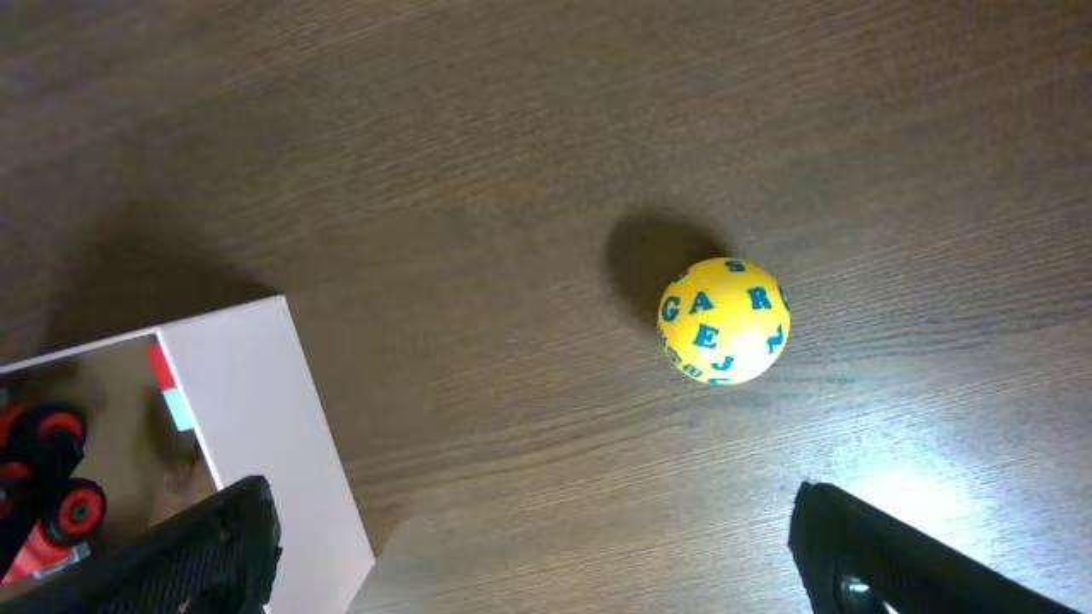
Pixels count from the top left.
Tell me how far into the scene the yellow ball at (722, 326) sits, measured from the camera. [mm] About 262 millimeters from the camera.
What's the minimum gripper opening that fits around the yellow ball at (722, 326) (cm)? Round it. roughly 6 centimeters
